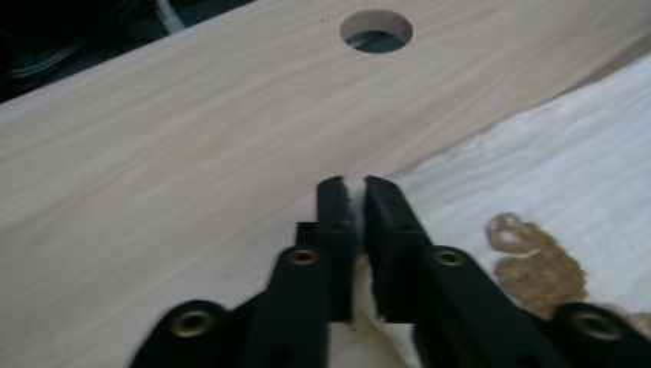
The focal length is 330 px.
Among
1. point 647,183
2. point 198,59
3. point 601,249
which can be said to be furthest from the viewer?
point 198,59

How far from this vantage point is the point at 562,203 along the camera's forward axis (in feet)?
0.463

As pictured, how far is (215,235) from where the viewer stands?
159mm

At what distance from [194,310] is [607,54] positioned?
0.887ft

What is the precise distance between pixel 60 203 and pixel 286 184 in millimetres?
119

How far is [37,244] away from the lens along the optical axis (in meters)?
0.162

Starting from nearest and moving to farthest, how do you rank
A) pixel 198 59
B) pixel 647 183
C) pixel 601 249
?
pixel 601 249 → pixel 647 183 → pixel 198 59

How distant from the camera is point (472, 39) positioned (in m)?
0.221

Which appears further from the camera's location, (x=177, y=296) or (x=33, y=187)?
(x=33, y=187)

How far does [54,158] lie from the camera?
0.188m

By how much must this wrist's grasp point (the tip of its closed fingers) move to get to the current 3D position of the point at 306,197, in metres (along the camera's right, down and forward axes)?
(-0.019, -0.001, 0.054)

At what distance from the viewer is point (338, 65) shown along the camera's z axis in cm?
21.5

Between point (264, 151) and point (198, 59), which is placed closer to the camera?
point (264, 151)

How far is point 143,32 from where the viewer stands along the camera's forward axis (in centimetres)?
139.0

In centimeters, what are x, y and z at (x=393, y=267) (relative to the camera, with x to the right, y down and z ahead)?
(1.6, 1.9, 7.8)

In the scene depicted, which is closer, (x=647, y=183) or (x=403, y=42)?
(x=647, y=183)

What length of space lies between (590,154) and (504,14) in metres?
0.126

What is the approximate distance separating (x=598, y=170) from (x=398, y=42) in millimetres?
142

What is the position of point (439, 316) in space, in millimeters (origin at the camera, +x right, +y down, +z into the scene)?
(22, 25, 63)

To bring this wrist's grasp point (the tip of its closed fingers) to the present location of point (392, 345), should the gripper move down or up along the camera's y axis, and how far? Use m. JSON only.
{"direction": "down", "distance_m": 0.053}

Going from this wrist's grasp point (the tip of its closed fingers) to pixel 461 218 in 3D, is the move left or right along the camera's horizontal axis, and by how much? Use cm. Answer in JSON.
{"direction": "right", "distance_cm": 4.4}

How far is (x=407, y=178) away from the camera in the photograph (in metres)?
0.145

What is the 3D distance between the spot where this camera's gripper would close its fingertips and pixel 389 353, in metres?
0.063

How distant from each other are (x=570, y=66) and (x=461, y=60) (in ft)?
0.214

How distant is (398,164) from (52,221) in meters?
0.179

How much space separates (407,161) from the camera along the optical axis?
0.573 feet

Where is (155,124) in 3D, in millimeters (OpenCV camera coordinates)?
(-101, -35, 197)
